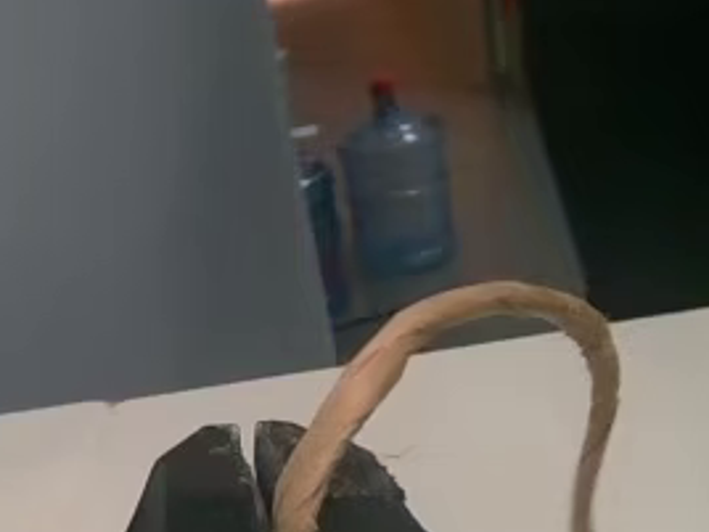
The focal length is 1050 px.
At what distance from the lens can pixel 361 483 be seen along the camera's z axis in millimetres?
78

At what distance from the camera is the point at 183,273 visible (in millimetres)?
888

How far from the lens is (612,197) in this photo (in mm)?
897

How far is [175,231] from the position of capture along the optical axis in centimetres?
87.7

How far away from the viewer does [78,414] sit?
613 millimetres

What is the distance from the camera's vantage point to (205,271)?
0.904 metres

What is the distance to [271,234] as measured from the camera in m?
0.956
